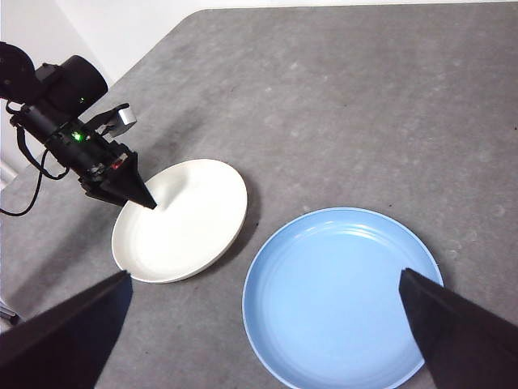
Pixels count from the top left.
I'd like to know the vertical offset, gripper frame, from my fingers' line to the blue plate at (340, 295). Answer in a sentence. Nudge it 16.6 centimetres down.
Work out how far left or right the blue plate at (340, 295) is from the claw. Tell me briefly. Close to 7.8 centimetres to the right.
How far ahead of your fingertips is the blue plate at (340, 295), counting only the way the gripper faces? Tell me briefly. About 21.4 centimetres along the axis.
